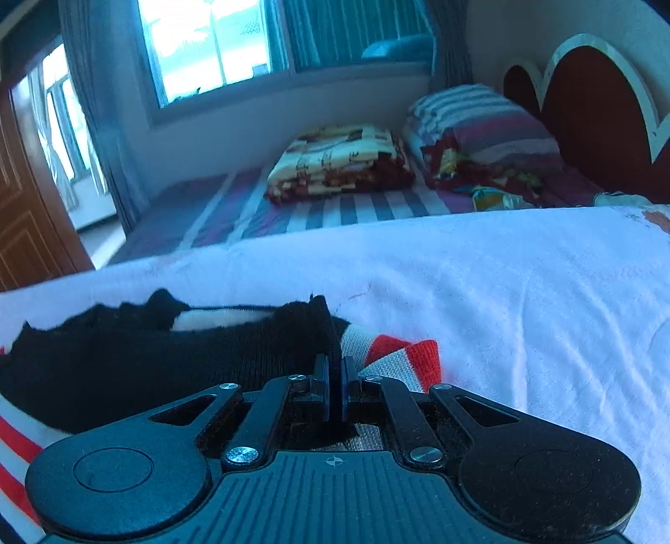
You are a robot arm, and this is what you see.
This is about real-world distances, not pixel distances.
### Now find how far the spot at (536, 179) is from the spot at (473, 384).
105 centimeters.

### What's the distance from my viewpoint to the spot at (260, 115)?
138 centimeters.

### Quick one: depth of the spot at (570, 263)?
20 centimeters.

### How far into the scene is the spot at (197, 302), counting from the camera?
23 centimeters.

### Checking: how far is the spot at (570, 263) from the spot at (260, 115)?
158 centimeters.

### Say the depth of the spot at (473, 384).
14 centimeters.

